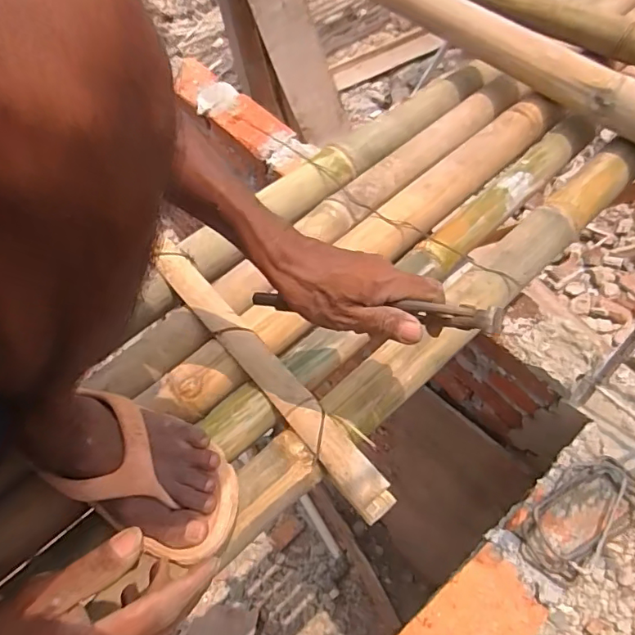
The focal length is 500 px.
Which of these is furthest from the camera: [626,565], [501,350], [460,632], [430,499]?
[626,565]

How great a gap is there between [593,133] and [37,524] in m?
0.832

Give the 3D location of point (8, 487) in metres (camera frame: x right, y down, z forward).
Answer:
(-0.307, 0.170, 0.507)

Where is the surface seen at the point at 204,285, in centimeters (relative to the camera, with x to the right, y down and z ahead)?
(-13.2, -3.6, 60.4)

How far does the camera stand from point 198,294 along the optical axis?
1.954ft

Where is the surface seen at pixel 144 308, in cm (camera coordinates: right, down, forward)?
(-21.1, -0.9, 62.8)

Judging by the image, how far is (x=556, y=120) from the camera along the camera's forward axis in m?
0.727

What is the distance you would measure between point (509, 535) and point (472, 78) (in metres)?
0.693

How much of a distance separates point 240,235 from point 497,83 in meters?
0.605

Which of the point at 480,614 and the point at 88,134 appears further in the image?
the point at 480,614

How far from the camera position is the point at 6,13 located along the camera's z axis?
0.460ft

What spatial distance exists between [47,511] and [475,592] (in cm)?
42.9

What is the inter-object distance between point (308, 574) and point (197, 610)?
1.645ft

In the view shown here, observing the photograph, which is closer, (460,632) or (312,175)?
(460,632)

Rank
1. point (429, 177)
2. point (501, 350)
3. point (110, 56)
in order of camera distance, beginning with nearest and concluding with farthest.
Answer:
point (110, 56), point (501, 350), point (429, 177)

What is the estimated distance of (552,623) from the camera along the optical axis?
1.961 metres

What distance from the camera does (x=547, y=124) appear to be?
730 millimetres

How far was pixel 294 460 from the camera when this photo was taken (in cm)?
49.0

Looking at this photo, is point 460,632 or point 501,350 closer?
point 460,632

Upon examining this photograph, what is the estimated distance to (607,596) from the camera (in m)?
1.995

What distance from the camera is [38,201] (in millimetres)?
178

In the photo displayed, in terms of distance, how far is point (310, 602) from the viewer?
2076 mm

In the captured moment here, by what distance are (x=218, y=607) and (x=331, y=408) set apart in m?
2.047
